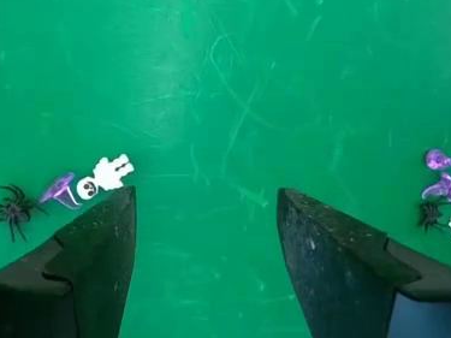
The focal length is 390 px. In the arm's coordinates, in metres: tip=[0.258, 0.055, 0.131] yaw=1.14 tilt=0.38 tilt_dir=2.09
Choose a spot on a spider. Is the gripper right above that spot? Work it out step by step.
Spider: pixel (13, 211)
Going straight down, the gripper lands at: (140, 158)
Gap right in the image ≈ -0.075 m
Gap up in the image ≈ -0.029 m
Image right, in the arm's axes = (cos(yaw), sin(yaw)) = (cos(1.14), sin(1.14)) = (0.418, 0.909)
Image up, in the arm's axes = (-sin(yaw), cos(yaw)) = (-0.909, 0.418)
Move = gap right · image right + gap up · image up = -0.075 · (0.418, 0.909) + (-0.029) · (-0.909, 0.418) = (-0.005, -0.080) m
Goal = tip + move = (0.258, 0.055) + (-0.005, -0.080) = (0.253, -0.025) m
Length of the move = √((-0.005)² + (-0.080)²) = 0.080 m
Lined up (within 0.02 m)? 0.080 ≥ 0.02, so no
